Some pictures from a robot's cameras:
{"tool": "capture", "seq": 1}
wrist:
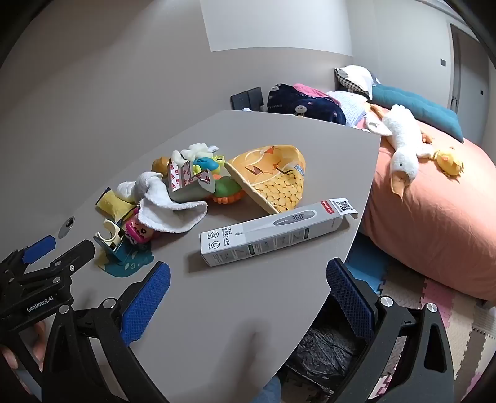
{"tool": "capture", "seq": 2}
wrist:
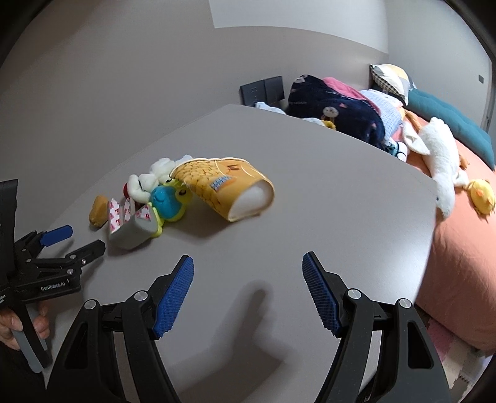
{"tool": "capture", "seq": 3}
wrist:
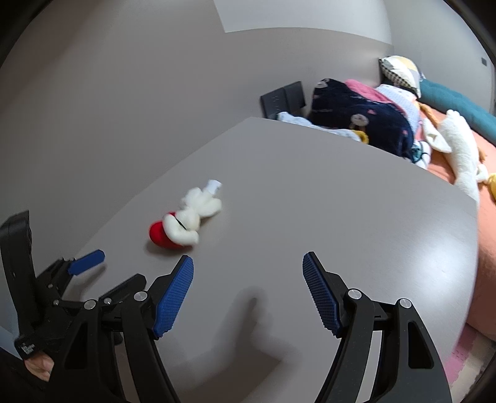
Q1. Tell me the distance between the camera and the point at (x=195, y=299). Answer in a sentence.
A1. The camera is 0.164 meters from the point at (x=195, y=299).

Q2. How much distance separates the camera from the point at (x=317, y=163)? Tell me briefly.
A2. 0.250 meters, roughly.

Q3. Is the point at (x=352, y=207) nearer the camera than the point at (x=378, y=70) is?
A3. yep

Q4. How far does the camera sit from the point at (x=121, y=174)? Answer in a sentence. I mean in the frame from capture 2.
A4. Its depth is about 0.303 meters.

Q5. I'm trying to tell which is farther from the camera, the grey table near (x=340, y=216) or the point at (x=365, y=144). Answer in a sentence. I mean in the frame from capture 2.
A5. It's the point at (x=365, y=144).

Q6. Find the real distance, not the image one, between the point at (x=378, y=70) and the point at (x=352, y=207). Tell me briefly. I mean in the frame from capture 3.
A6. 1.522 meters

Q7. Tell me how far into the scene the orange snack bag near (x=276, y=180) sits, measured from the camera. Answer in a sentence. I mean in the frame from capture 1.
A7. I'd estimate 0.222 meters.

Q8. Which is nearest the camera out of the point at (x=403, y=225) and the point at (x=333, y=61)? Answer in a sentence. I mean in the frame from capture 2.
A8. That's the point at (x=403, y=225).

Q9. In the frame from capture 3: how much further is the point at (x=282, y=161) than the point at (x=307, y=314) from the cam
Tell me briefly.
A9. Around 0.139 meters, I think.

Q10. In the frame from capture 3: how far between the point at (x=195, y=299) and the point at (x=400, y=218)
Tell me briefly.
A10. 0.230 meters or so.

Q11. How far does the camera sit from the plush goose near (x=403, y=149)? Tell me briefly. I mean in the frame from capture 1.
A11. About 0.618 meters from the camera.

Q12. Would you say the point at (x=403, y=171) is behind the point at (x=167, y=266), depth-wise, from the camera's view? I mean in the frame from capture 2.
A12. yep

